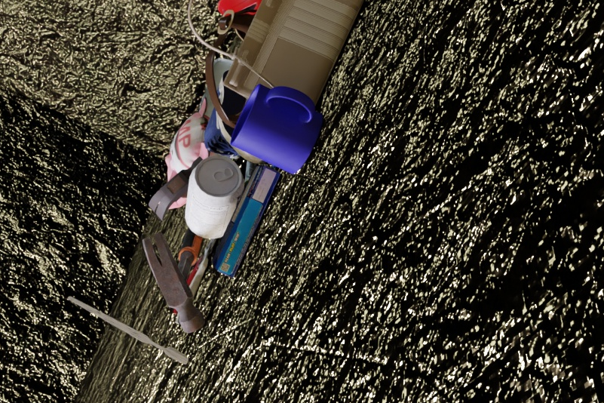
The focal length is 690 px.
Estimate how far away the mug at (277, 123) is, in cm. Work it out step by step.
Edges: (243, 108), (316, 142)
Physical size ≈ 9.4 cm
Size in the image = sqrt((316 - 243)^2 + (142 - 108)^2) = 81 px
Depth = focal length * physical size / size in the image = 690 * 9.4 / 81 = 80.1 cm
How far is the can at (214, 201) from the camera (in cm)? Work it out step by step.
Edges: (226, 156), (196, 235)
Physical size ≈ 12.3 cm
Size in the image = sqrt((226 - 196)^2 + (235 - 156)^2) = 85 px
Depth = focal length * physical size / size in the image = 690 * 12.3 / 85 = 99.8 cm
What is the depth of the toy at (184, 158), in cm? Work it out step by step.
Edges: (203, 97), (170, 208)
Physical size ≈ 20.8 cm
Size in the image = sqrt((203 - 170)^2 + (208 - 97)^2) = 116 px
Depth = focal length * physical size / size in the image = 690 * 20.8 / 116 = 123.7 cm
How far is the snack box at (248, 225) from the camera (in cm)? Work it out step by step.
Edges: (270, 167), (219, 273)
Physical size ≈ 15.6 cm
Size in the image = sqrt((270 - 219)^2 + (273 - 167)^2) = 118 px
Depth = focal length * physical size / size in the image = 690 * 15.6 / 118 = 91.2 cm
